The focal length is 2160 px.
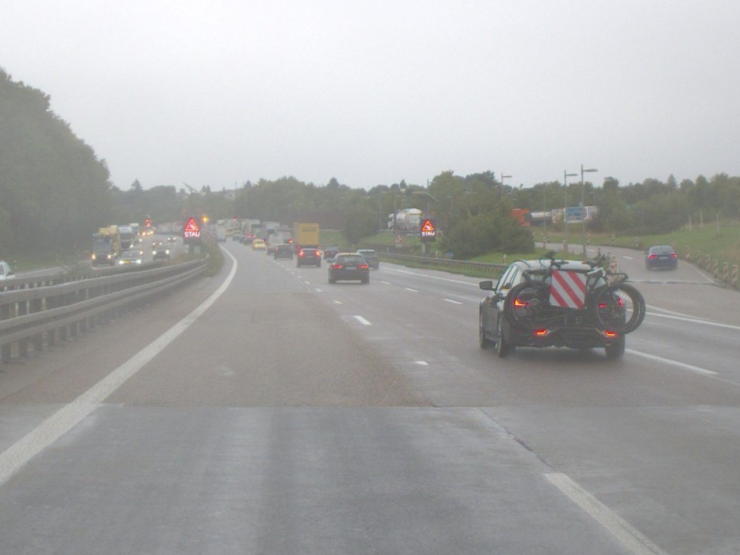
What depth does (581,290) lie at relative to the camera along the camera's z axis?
29.1 metres

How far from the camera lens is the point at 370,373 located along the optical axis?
24441 millimetres

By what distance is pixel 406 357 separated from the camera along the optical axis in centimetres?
2793

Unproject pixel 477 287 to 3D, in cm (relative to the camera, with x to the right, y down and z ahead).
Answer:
(146, 13, 2919)

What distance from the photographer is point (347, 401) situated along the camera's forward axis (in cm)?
2016

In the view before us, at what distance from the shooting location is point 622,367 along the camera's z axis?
25.7 meters

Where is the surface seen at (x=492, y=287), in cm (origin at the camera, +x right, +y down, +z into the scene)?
(166, 13, 2929)

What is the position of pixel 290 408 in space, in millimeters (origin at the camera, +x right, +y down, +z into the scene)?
(-709, 1159, 19168)

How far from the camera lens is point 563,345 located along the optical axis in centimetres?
2916

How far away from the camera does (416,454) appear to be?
50.3 feet

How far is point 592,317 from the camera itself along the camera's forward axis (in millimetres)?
29132

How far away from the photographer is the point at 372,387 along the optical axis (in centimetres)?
2216
